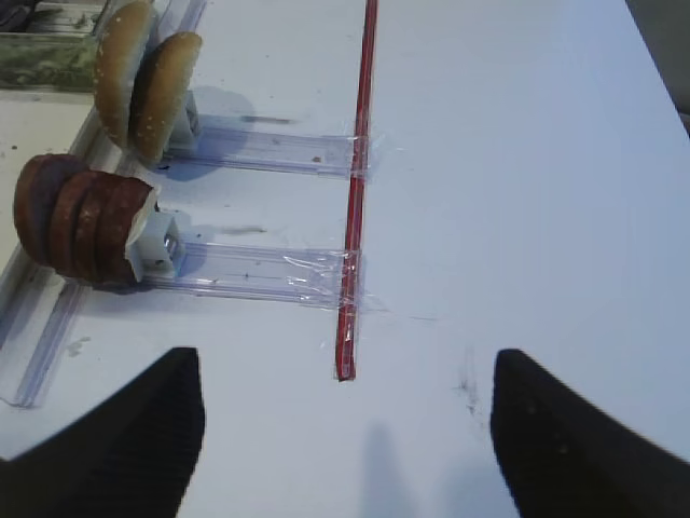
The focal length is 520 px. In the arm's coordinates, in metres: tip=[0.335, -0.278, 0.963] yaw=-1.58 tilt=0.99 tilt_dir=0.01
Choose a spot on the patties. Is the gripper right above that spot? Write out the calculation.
Patties: pixel (81, 221)
Going straight down, the gripper lands at: (355, 511)
Gap right in the image ≈ -0.143 m
Gap up in the image ≈ 0.130 m
Image right, in the arm's axes = (cos(yaw), sin(yaw)) = (cos(-1.58), sin(-1.58)) = (-0.009, -1.000)
Image up, in the arm's axes = (-sin(yaw), cos(yaw)) = (1.000, -0.009)
Move = gap right × image right + gap up × image up = -0.143 × (-0.009, -1.000) + 0.130 × (1.000, -0.009) = (0.131, 0.142) m
Goal = tip + move = (0.335, -0.278) + (0.131, 0.142) = (0.466, -0.136) m
Length of the move = √(0.131² + 0.142²) = 0.193 m
Lined up (within 0.02 m)? 0.193 ≥ 0.02, so no
